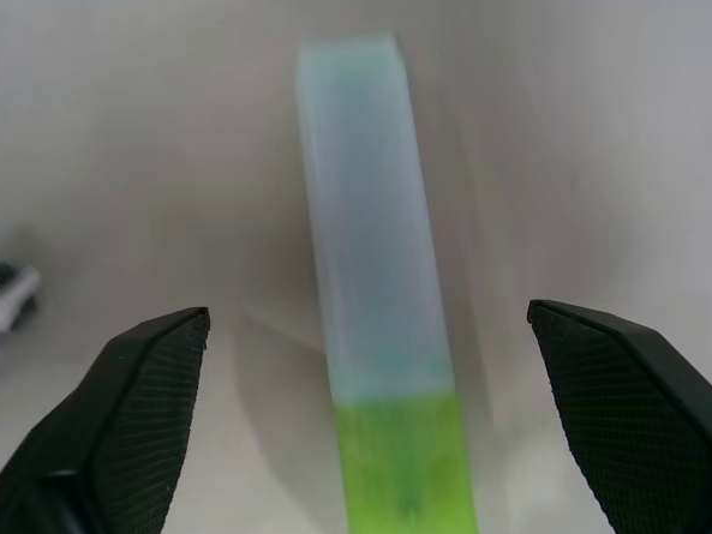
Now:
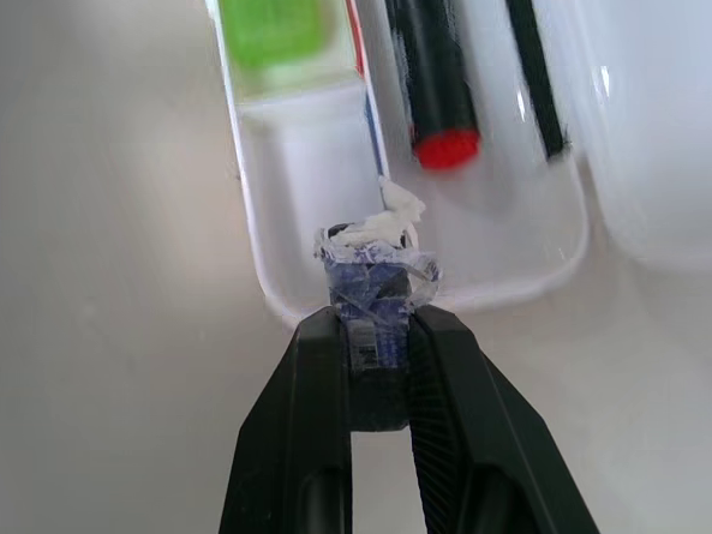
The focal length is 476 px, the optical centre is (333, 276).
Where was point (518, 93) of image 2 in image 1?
out of view
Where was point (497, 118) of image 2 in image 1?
out of view
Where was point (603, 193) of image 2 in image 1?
out of view
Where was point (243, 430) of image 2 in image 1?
on the gripper
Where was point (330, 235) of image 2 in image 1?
moved
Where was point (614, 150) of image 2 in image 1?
out of view
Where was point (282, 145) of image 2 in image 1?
out of view
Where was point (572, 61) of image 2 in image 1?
out of view
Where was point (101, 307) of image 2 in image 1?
out of view
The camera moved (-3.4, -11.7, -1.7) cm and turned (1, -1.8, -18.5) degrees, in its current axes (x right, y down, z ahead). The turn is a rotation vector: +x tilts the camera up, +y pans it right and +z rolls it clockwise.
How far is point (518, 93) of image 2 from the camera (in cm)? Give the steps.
In image 1: out of view, so can't triangulate
Depth by eye ~ 13.6 cm
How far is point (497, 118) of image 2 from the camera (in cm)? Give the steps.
In image 1: out of view, so can't triangulate
Depth by eye ~ 13.6 cm
